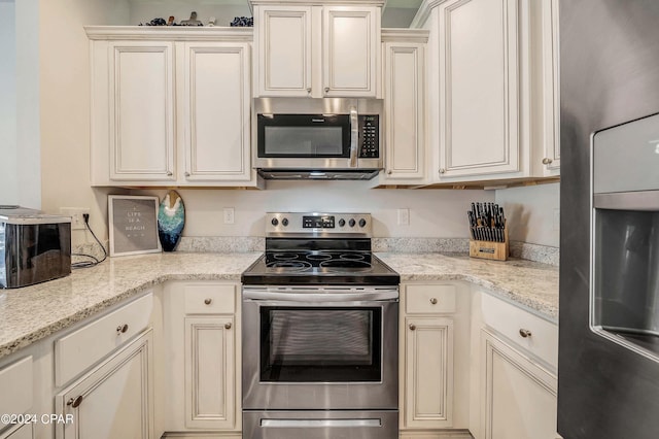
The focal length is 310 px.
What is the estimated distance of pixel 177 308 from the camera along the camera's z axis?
1.50 meters

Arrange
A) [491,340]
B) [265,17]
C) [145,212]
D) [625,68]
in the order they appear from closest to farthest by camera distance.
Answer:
[625,68] < [491,340] < [265,17] < [145,212]

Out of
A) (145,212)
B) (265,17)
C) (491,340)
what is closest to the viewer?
(491,340)

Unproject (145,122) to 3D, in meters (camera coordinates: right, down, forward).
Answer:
(-1.10, -0.58, 1.84)

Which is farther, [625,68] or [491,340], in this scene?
[491,340]

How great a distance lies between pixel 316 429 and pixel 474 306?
37.6 inches

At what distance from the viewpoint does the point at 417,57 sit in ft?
6.03

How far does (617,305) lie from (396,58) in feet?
5.59

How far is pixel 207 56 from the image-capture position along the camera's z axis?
183 cm

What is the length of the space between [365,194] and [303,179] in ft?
1.47

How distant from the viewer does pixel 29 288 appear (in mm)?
1177

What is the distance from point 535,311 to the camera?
1086 mm

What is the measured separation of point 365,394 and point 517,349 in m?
0.71

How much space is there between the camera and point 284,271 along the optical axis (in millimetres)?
1544

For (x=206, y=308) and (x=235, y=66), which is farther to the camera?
(x=235, y=66)

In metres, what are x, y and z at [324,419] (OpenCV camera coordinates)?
(-0.02, 0.96, 1.46)

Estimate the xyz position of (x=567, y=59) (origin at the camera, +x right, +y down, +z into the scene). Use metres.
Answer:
(0.47, -0.32, 0.61)

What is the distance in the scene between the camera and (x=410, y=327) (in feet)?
4.90

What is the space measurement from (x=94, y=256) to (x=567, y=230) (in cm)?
221

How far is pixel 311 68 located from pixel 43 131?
54.4 inches

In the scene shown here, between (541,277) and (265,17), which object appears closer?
(541,277)

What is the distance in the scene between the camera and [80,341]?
3.20 ft

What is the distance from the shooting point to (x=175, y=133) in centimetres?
185
